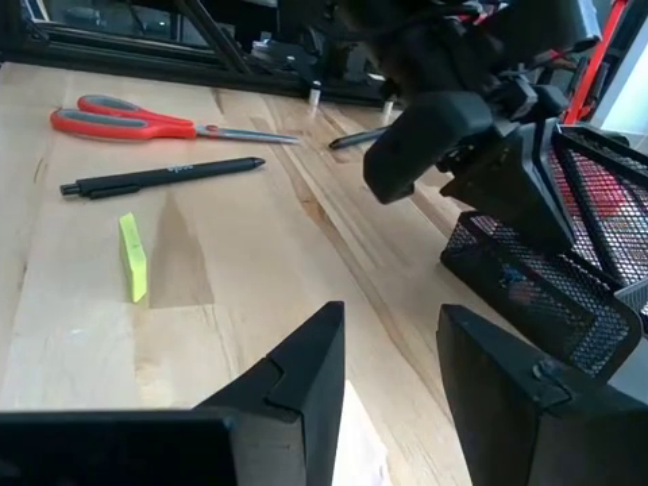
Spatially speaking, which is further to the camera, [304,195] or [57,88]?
[57,88]

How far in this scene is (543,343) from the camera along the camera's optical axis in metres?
0.24

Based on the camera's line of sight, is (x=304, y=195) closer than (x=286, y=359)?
No

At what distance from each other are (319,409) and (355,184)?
12.77 inches

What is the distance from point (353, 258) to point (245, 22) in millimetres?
684

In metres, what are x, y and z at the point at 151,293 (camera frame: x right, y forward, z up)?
(-0.084, 0.222, -0.025)

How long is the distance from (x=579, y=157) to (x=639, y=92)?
4529 mm

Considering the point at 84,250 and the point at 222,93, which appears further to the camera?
the point at 222,93

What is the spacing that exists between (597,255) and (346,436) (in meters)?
0.18

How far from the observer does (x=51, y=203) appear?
10.49 inches

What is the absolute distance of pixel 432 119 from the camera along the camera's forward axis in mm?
191

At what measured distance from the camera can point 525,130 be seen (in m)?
0.21

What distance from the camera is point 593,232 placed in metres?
0.25

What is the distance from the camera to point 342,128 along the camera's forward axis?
492 mm

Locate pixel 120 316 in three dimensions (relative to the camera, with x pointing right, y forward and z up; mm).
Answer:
(-92, 206, -34)

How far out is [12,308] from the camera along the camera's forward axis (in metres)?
0.20

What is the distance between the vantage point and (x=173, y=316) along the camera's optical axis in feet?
0.70
